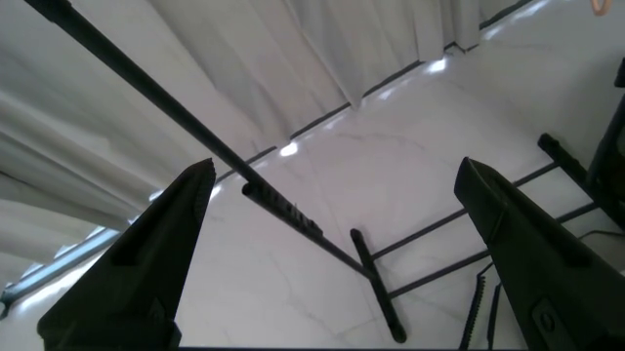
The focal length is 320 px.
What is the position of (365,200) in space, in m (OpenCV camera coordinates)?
(0.218, 0.095, 1.255)

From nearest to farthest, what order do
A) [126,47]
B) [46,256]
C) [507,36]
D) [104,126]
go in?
[126,47] < [104,126] < [507,36] < [46,256]

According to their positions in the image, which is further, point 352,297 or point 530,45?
point 530,45

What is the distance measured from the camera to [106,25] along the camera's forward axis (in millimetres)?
964

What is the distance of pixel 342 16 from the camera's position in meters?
1.21

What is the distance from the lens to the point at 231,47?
1.15 m

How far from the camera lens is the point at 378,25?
129.1cm

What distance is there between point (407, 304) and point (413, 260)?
0.472ft

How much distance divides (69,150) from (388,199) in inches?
49.28

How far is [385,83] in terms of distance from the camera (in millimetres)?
1487

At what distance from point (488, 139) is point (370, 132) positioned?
0.47m

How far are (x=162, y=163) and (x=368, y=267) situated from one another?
997 millimetres

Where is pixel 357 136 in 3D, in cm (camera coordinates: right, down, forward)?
(21.2, -17.7, 142.0)

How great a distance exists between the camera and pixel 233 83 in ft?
4.10

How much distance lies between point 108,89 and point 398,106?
3.757 feet

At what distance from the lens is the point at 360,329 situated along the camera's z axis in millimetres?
1034

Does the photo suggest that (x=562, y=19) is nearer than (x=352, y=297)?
No

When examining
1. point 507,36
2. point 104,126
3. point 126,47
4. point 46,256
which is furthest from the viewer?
point 46,256

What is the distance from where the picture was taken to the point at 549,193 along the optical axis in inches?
39.01

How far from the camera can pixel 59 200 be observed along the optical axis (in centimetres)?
132.4

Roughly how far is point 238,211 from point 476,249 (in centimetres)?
100.3

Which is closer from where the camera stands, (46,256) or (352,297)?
(352,297)

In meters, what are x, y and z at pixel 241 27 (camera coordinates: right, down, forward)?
(-0.242, -0.524, 1.107)
